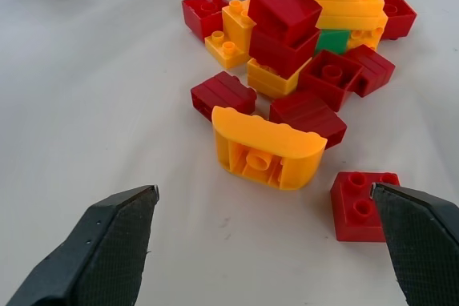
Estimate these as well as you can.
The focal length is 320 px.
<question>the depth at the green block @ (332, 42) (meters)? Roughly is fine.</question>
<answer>The camera is 0.21 meters from the green block @ (332, 42).</answer>
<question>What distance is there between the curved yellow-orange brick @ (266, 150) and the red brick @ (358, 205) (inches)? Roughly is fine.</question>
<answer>approx 2 inches</answer>
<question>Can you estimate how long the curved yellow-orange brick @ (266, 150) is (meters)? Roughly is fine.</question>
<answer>About 0.05 meters, I think.</answer>
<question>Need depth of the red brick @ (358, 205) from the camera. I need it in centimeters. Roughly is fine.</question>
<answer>I'd estimate 15 centimeters.</answer>
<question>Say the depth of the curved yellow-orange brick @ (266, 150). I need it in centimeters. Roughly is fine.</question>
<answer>It's 15 centimeters away.</answer>
